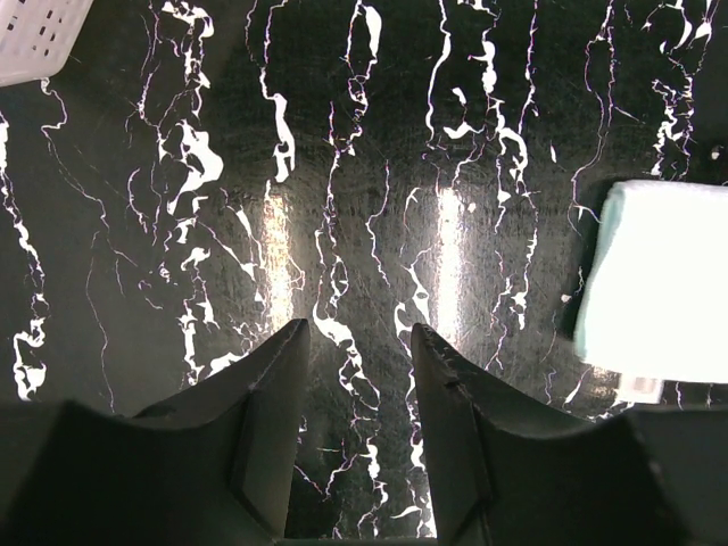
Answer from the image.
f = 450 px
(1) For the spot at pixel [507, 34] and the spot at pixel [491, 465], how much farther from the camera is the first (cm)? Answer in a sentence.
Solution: Along the viewing axis, the spot at pixel [507, 34] lies beyond the spot at pixel [491, 465] by 19.8 cm.
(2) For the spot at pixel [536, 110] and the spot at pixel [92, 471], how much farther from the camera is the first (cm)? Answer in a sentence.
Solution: Along the viewing axis, the spot at pixel [536, 110] lies beyond the spot at pixel [92, 471] by 22.9 cm.
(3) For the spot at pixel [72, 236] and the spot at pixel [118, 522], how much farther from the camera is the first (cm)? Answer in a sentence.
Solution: Along the viewing axis, the spot at pixel [72, 236] lies beyond the spot at pixel [118, 522] by 24.2 cm.
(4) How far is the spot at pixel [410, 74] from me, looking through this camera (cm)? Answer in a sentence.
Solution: The camera's distance to the spot at pixel [410, 74] comes out to 26.4 cm.
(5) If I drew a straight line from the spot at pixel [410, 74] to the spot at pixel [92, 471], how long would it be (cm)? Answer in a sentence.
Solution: The straight-line distance between the spot at pixel [410, 74] and the spot at pixel [92, 471] is 26.9 cm.
